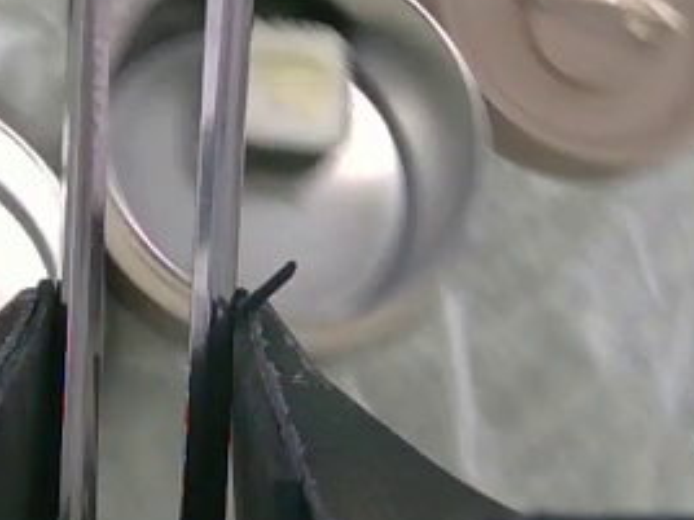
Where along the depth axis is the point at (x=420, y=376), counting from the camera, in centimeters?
32.7

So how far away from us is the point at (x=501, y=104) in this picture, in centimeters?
34.2

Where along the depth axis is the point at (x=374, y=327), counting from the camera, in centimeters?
29.9

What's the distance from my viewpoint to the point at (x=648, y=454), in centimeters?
35.0

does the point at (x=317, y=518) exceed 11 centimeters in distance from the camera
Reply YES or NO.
NO

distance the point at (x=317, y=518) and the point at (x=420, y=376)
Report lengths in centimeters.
25.7

